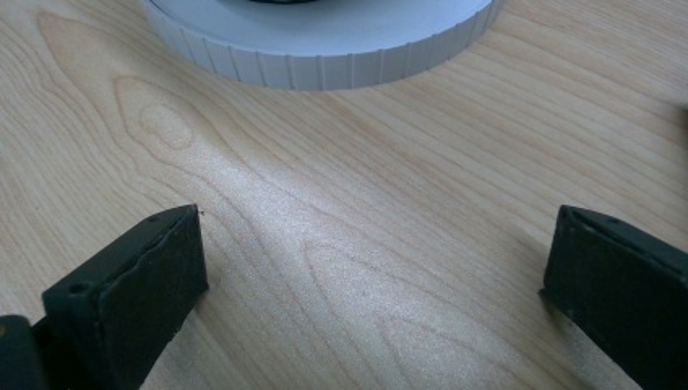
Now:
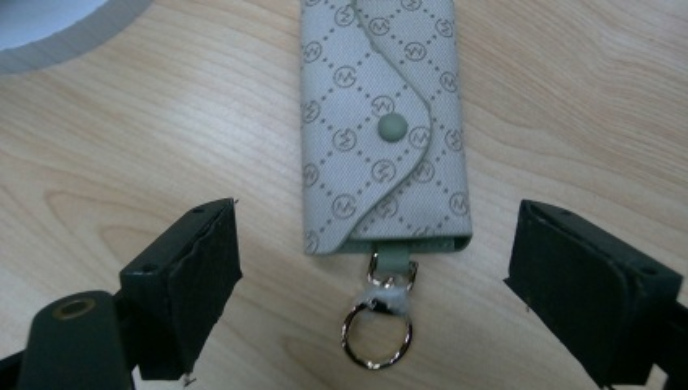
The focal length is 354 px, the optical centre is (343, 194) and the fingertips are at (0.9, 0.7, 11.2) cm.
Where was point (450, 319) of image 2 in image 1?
out of view
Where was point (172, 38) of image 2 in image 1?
[491, 88]
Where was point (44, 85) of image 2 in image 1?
[326, 108]
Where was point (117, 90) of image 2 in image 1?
[419, 130]
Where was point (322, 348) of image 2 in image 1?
out of view
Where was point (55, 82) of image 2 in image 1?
[340, 107]
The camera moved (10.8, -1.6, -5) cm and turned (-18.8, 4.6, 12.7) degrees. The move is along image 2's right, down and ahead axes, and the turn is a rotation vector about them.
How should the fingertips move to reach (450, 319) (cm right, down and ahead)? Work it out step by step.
Match in image 1: out of view, so can't triangulate
Depth by eye ≈ 14.2 cm
Right of the camera = (x − centre x) × depth ÷ focal length = (450 − 343) × 14.2 ÷ 354 = 4.3 cm
Down from the camera = (y − centre y) × depth ÷ focal length = (319 − 194) × 14.2 ÷ 354 = 5.0 cm
From the fingertips = (right, down, depth) − fingertips = (4.3, 5.0, 14.2) − (0.9, 0.7, 11.2) = (3.4, 4.3, 3.0) cm
Is that point where the fingertips would close? no
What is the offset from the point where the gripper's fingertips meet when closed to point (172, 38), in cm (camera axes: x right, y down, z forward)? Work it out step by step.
Match in image 1: (491, 88)
Lens distortion: small
With the camera's turn undone = (491, 88) rotated by (18.8, -4.6, -12.7) degrees = (438, -86)
Disparity in x = 438 − 172 = 266 px
Pixels from centre = 438 − 343 = 95 px
Depth = (focal length × move right − pixels from centre × move ahead) ÷ disparity = (354 × 10.8 − 95 × (-5)) ÷ 266 = (3823.2 − (-475)) ÷ 266 = 4298.2 ÷ 266 = 16.2 cm
Right of the camera = (x − centre x) × depth ÷ focal length = (172 − 343) × 16.2 ÷ 354 = -7.8 cm
Down from the camera = (y − centre y) × depth ÷ focal length = (38 − 194) × 16.2 ÷ 354 = -7.1 cm
From the fingertips = (right, down, depth) − fingertips = (-7.8, -7.1, 16.2) − (0.9, 0.7, 11.2) = (-8.7, -7.8, 5.0) cm
Is that point where the fingertips would close? no
